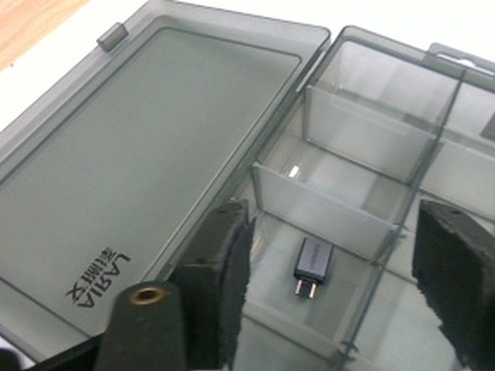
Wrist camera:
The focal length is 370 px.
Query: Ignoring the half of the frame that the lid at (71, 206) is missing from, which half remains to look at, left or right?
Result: left
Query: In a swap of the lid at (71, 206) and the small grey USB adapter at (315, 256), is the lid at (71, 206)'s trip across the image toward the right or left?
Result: right
